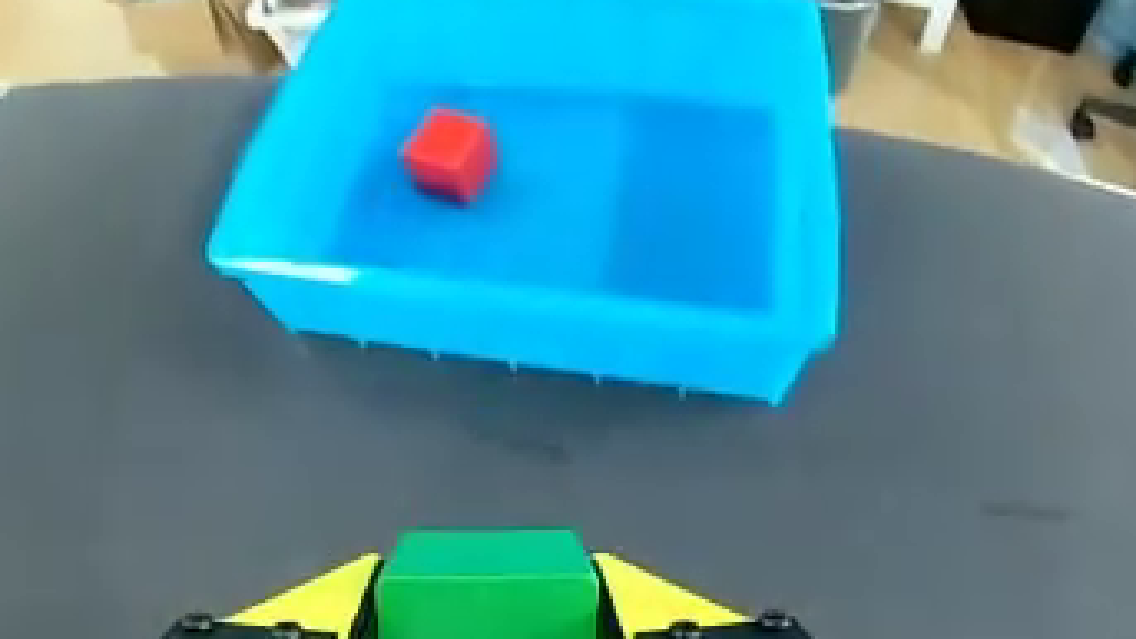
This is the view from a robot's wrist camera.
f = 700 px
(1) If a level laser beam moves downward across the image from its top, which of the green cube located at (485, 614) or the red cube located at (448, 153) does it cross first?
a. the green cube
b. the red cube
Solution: b
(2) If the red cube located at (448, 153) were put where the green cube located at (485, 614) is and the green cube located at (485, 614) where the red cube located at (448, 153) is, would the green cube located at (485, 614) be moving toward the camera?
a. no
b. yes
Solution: a
